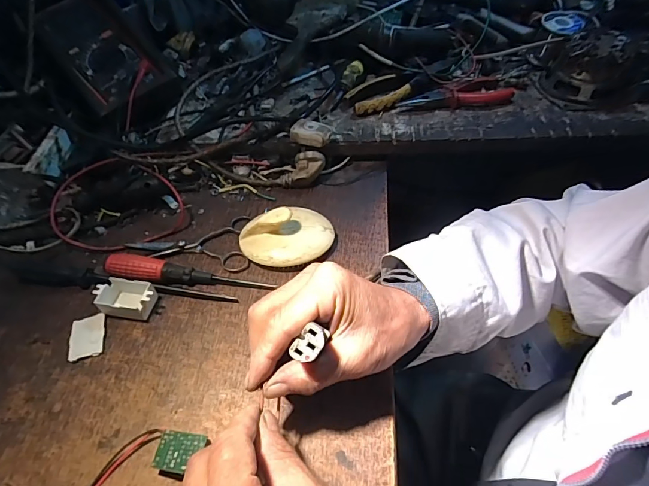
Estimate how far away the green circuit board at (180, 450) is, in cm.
25.7
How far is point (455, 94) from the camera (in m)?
0.477
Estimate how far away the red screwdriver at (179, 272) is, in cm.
35.7
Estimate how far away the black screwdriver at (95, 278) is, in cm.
35.3
